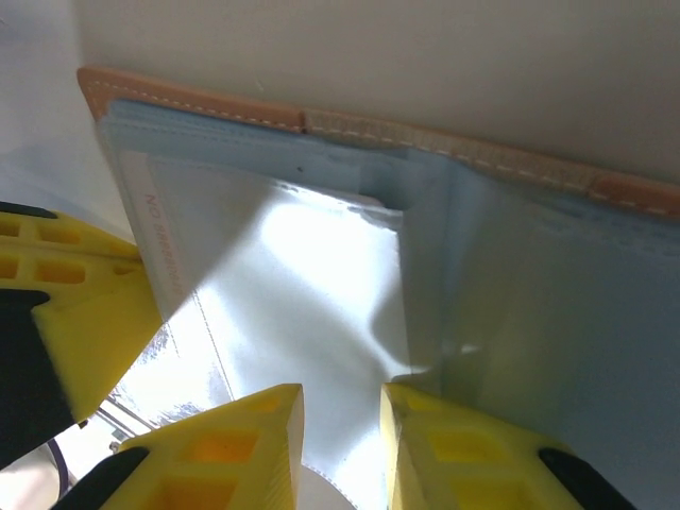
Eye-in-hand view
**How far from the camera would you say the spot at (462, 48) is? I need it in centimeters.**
5.5

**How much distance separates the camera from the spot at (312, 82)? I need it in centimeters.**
6.8

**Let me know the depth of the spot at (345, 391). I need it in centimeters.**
9.6

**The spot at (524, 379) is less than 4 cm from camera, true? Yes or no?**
No.

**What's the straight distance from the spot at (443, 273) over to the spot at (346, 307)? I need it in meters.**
0.020

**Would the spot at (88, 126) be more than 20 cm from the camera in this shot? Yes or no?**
No.

